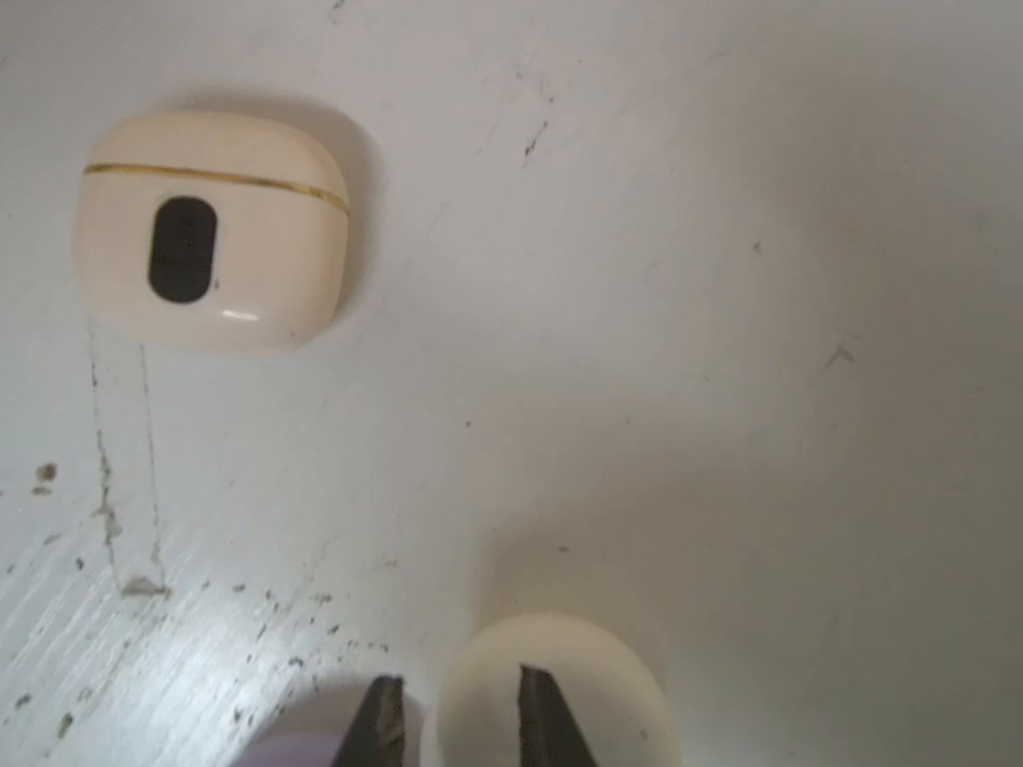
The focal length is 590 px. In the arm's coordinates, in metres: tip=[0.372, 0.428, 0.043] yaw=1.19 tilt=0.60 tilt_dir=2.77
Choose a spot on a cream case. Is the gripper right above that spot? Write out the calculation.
Cream case: pixel (211, 229)
Where the gripper would land: (457, 654)
Gap right in the image ≈ -0.049 m
Gap up in the image ≈ 0.079 m
Image right, in the arm's axes = (cos(yaw), sin(yaw)) = (cos(1.19), sin(1.19)) = (0.372, 0.928)
Image up, in the arm's axes = (-sin(yaw), cos(yaw)) = (-0.928, 0.372)
Move = gap right × image right + gap up × image up = -0.049 × (0.372, 0.928) + 0.079 × (-0.928, 0.372) = (-0.092, -0.016) m
New position = tip + move = (0.372, 0.428) + (-0.092, -0.016) = (0.280, 0.412) m
Distance to move = √((-0.092)² + (-0.016)²) = 0.093 m
Lined up (within 0.02 m)? 0.093 ≥ 0.02, so no
